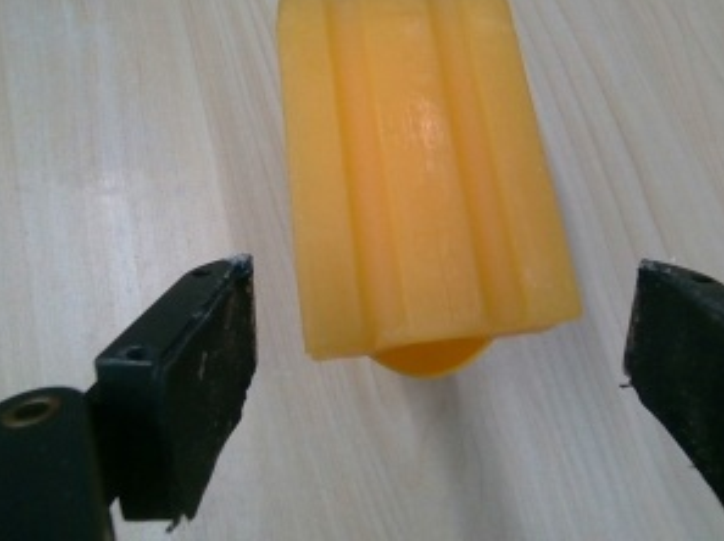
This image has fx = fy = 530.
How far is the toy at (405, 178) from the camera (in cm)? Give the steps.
Physical size ≈ 6.9 cm
Edges: (291, 188), (547, 167)
Apparent size = sqrt((547 - 291)^2 + (188 - 167)^2) = 257 px
Depth = focal length * physical size / apparent size = 530 * 6.9 / 257 = 14.2 cm
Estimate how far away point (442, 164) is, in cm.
14.4
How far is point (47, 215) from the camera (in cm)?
22.3
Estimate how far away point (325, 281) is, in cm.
13.2
